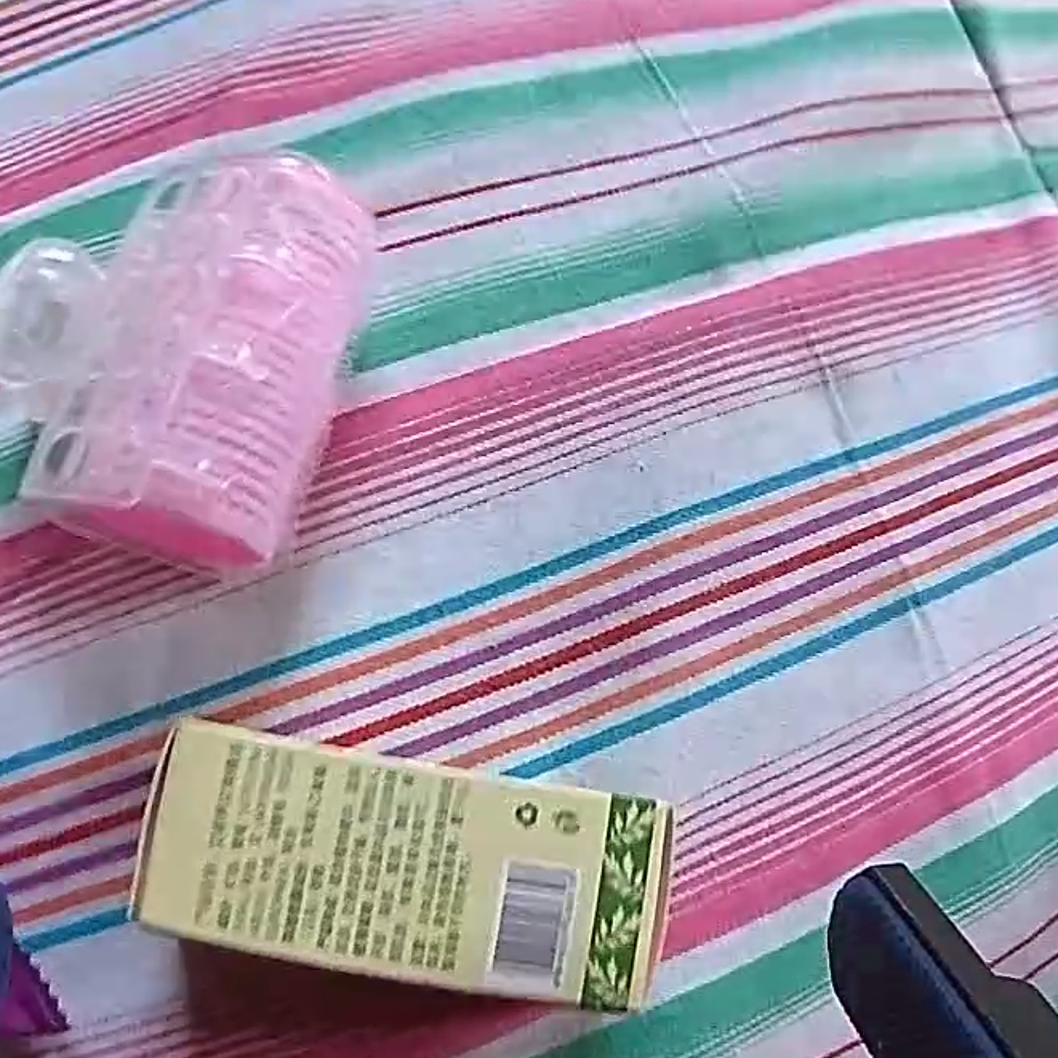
<question>What depth does the camera see the pink hair-roller pack at? Reply in plain English.</question>
<answer>About 143 millimetres.</answer>
<question>What's the minimum gripper opening that fits around the small green-and-cream box? Reply in plain English.</question>
<answer>Around 30 millimetres across.</answer>
<question>what length is the small green-and-cream box
Reply in plain English.</question>
<answer>Approximately 72 millimetres.</answer>
